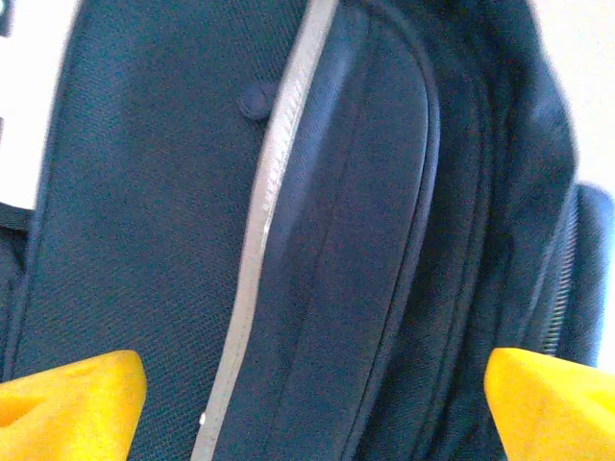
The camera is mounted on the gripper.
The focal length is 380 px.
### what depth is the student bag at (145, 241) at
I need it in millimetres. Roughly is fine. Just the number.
163

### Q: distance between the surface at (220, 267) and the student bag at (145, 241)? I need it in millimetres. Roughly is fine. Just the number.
37

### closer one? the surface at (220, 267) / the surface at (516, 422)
surface at (516, 422)

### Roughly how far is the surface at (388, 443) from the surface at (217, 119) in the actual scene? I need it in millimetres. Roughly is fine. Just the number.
140

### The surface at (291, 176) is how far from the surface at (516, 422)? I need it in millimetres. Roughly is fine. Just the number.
95

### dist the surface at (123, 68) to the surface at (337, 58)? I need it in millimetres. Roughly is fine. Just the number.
92

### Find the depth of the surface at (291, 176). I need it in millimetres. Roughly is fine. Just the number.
134

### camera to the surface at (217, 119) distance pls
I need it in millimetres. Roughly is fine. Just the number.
150

